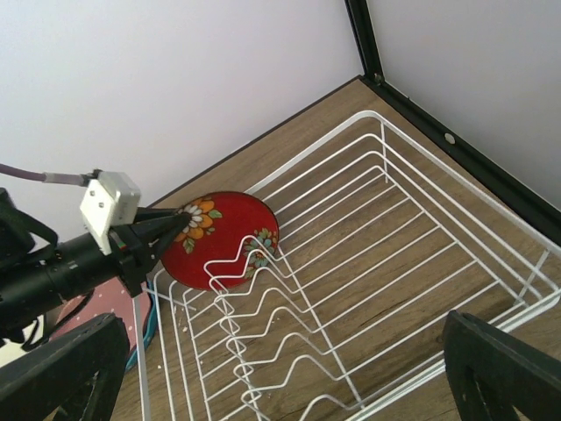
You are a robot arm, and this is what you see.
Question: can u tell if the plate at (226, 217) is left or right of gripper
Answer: left

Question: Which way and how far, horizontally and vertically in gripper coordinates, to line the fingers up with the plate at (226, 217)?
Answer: left by 7.5 cm, then down by 12.8 cm

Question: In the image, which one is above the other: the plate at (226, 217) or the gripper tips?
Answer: the plate at (226, 217)

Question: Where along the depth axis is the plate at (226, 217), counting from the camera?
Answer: ~45.2 cm

